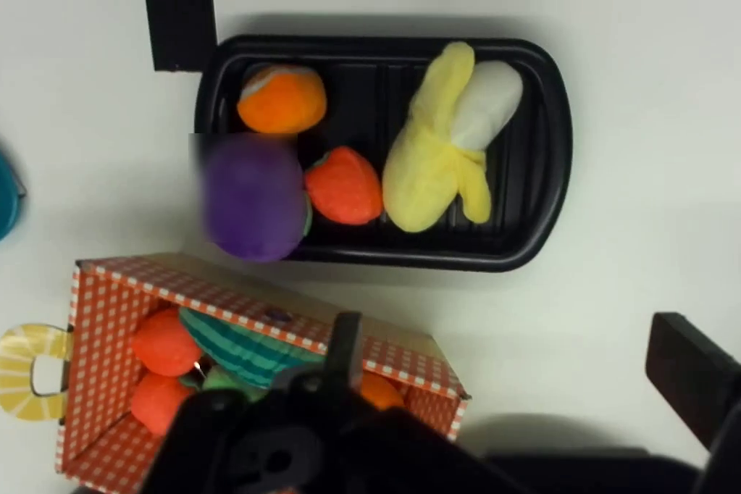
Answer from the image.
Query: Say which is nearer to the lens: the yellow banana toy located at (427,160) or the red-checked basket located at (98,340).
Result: The yellow banana toy is closest.
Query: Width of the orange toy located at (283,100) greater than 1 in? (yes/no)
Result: yes
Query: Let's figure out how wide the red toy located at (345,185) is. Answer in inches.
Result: I'd say 1.9 in.
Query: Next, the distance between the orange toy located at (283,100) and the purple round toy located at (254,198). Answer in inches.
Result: About 2.5 in apart.
